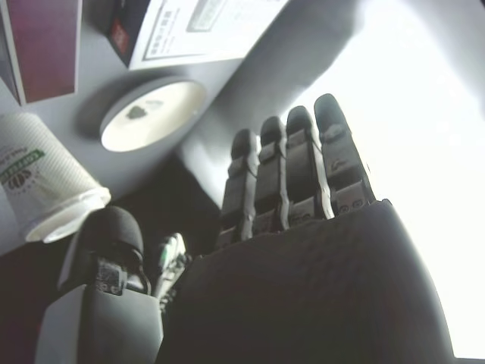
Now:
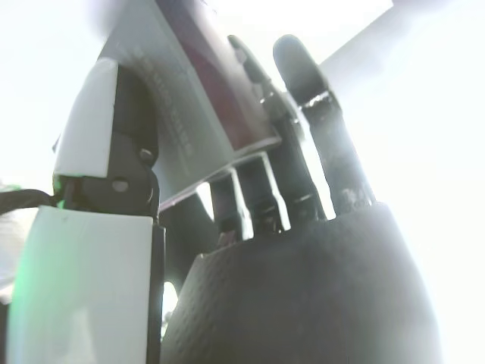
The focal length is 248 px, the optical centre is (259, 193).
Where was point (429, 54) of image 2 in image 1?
[372, 11]
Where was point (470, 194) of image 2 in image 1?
[427, 133]
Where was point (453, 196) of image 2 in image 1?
[414, 137]
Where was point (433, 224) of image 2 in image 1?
[401, 165]
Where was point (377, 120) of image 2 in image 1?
[338, 79]
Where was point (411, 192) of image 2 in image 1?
[378, 139]
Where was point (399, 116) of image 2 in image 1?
[357, 72]
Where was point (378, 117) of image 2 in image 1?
[339, 76]
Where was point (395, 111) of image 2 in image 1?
[352, 67]
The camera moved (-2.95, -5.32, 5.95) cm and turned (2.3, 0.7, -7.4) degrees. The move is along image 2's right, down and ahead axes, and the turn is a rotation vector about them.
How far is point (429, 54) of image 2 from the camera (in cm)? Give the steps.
Match in image 1: (372, 11)
Lens distortion: small
With the camera's turn undone = (372, 11) rotated by (-2.3, -0.7, 7.4) degrees = (387, 42)
Disparity in x = 387 − 429 = -42 px
Pixels from centre = 387 − 259 = 128 px
Depth = (focal length × move right − pixels from centre × move ahead) / disparity = (248 × (-2.95) − 128 × 5.95) / (-42) = (-731.6 − 761.6) / (-42) = -1493.2 / (-42) = 35.6 cm
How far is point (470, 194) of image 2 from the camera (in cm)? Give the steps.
Match in image 1: (427, 133)
Lens distortion: small
With the camera's turn undone = (427, 133) rotated by (-2.3, -0.7, 7.4) degrees = (427, 165)
Disparity in x = 427 − 470 = -43 px
Pixels from centre = 427 − 259 = 168 px
Depth = (focal length × move right − pixels from centre × move ahead) / disparity = (248 × (-2.95) − 168 × 5.95) / (-43) = (-731.6 − 999.6) / (-43) = -1731.2 / (-43) = 40.3 cm
